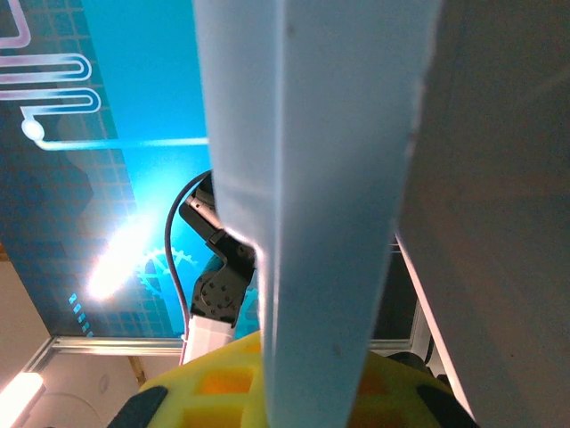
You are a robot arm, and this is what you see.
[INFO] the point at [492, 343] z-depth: 19cm
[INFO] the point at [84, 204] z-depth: 70cm
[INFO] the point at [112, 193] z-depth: 68cm
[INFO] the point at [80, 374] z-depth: 248cm
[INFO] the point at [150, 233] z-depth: 73cm
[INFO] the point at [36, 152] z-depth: 65cm
